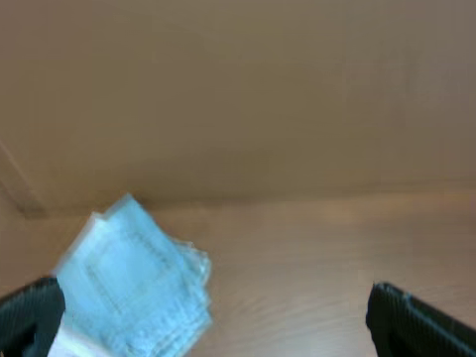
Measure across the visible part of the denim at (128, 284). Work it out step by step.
True size ≈ 29.7 cm
Opposite edges: (75, 243), (197, 338)
Apparent size = √((197 − 75)² + (338 − 243)²) = 155 px
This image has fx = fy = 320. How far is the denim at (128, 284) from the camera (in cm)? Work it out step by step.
Distance = focal length × true size ÷ apparent size = 320 × 29.7 ÷ 155 = 61.3 cm
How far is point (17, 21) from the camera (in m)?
0.489
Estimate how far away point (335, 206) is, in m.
0.772
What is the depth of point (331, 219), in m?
0.745
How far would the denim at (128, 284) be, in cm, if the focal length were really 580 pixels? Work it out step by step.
Distance = focal length × true size ÷ apparent size = 580 × 29.7 ÷ 155 = 111.1 cm
